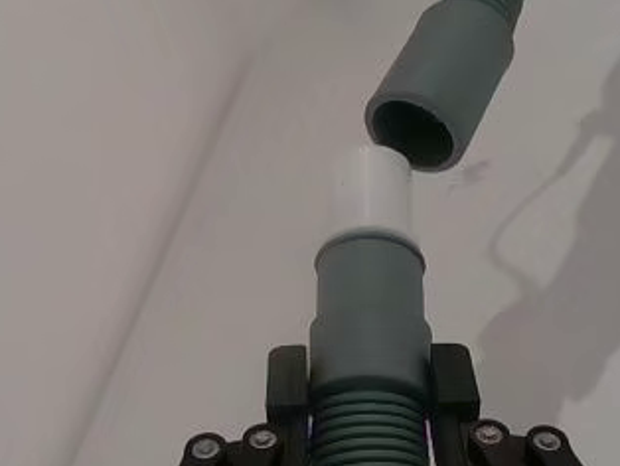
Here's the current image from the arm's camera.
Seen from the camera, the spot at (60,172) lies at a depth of 0.664 m.
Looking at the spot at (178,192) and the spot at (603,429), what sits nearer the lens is the spot at (603,429).
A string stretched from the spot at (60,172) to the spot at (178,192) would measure 0.133 m.
